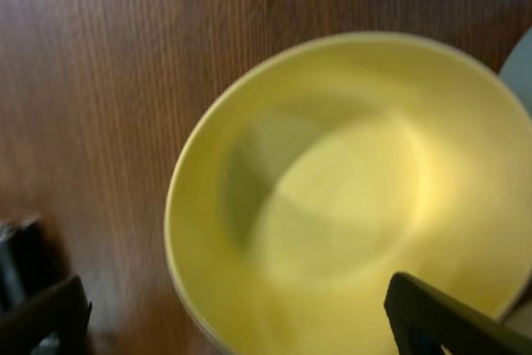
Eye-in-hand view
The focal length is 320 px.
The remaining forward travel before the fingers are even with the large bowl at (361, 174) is 2in.
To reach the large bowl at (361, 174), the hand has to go right.
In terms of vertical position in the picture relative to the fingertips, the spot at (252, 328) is further down.
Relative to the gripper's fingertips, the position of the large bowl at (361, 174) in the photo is higher.
